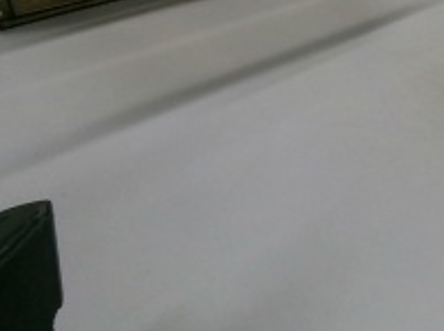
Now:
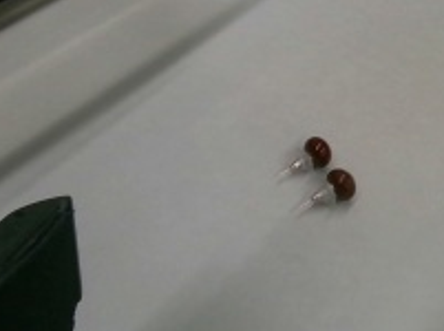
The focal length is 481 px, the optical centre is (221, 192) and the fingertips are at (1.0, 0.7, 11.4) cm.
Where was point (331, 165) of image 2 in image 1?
out of view
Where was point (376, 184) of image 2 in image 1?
out of view
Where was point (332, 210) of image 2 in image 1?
out of view
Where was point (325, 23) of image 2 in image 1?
out of view
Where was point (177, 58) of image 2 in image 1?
[364, 32]
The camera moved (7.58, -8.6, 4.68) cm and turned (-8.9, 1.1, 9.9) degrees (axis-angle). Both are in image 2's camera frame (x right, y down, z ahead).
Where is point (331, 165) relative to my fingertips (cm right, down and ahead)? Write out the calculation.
Match in image 1: out of view, so can't triangulate
Depth by eye ≈ 17.6 cm
Right of the camera = (x − centre x) × depth / focal length = (331 − 221) × 17.6 / 481 = 4.0 cm
Down from the camera = (y − centre y) × depth / focal length = (165 − 192) × 17.6 / 481 = -1.0 cm
From the fingertips = (right, down, depth) − fingertips = (4.0, -1.0, 17.6) − (1.0, 0.7, 11.4) = (3.0, -1.7, 6.2) cm
If I closed now, would that point be between the fingertips? no
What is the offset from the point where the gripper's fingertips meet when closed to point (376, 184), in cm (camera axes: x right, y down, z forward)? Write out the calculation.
Match in image 1: out of view, so can't triangulate
Depth by eye ≈ 17.2 cm
Right of the camera = (x − centre x) × depth / focal length = (376 − 221) × 17.2 / 481 = 5.5 cm
Down from the camera = (y − centre y) × depth / focal length = (184 − 192) × 17.2 / 481 = -0.3 cm
From the fingertips = (right, down, depth) − fingertips = (5.5, -0.3, 17.2) − (1.0, 0.7, 11.4) = (4.5, -1.0, 5.8) cm
If I closed now, would that point be between the fingertips? no
